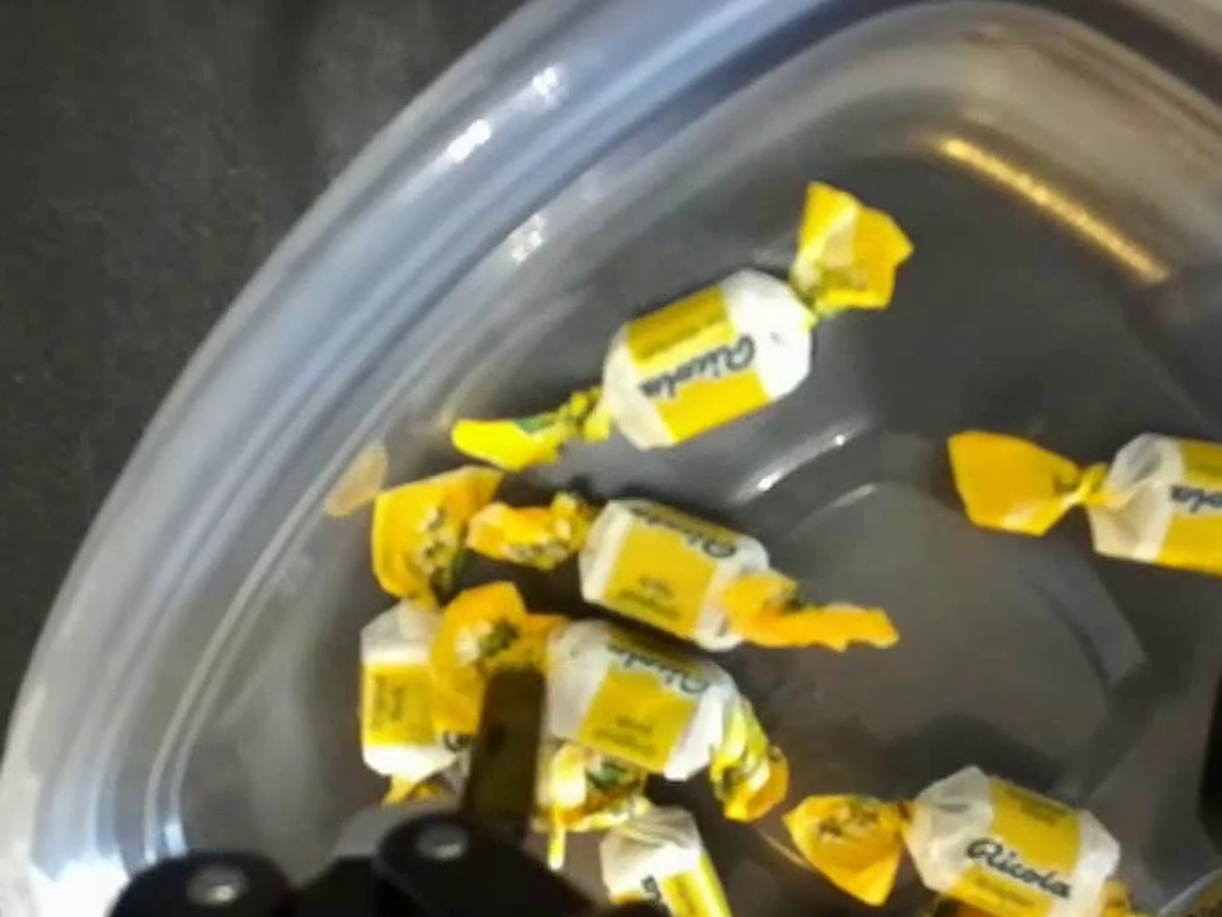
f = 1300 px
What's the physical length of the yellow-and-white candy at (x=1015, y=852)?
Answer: About 1.0 inches.
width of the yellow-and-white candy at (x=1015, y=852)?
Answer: About 0.7 inches.
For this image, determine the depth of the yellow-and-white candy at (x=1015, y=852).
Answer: About 6.7 inches.
